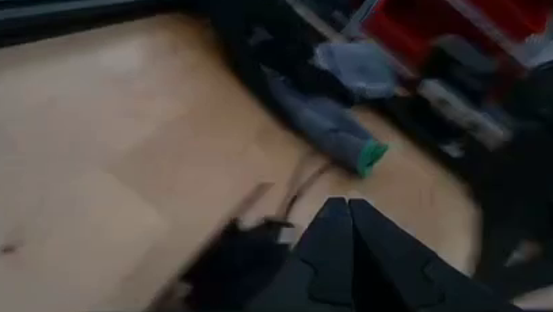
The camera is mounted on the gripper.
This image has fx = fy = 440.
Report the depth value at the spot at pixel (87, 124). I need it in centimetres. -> 23.7cm.
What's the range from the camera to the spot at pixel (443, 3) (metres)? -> 1.758m.
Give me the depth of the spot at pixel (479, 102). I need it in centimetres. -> 21.5cm.
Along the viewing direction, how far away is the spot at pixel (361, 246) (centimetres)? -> 8.0cm.
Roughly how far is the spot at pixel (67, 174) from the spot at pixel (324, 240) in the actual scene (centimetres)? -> 16.4cm.
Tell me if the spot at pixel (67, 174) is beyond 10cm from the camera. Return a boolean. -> True
